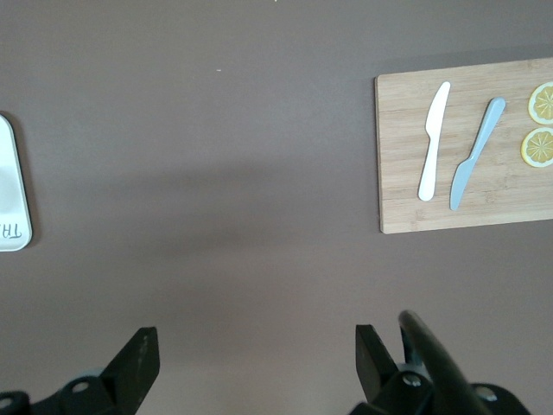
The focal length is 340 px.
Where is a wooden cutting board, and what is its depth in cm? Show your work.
Location: (507, 190)
Edges: (460, 67), (474, 224)
Size in pixels = √((474 − 460)² + (224 − 67)²) = 158 px
True size ≈ 23.7 cm
Depth = focal length × true size / size in pixels = 340 × 23.7 / 158 = 51.0 cm
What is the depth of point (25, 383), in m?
0.595
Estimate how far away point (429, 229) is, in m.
0.522
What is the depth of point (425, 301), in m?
0.557
